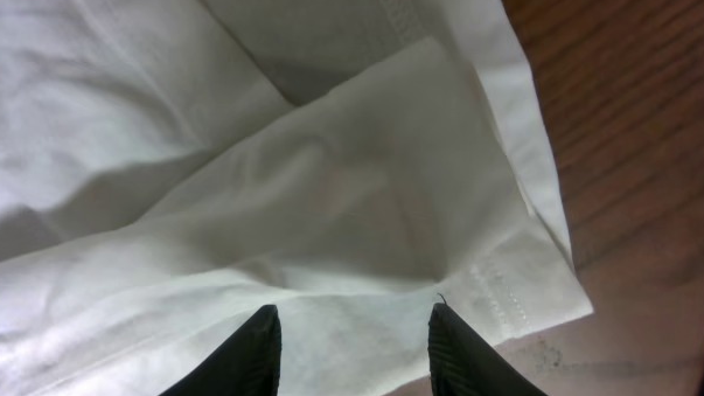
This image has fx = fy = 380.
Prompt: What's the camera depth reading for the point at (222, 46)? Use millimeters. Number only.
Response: 96

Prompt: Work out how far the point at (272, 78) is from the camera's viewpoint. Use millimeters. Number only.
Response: 99

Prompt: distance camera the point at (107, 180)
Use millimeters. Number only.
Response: 113

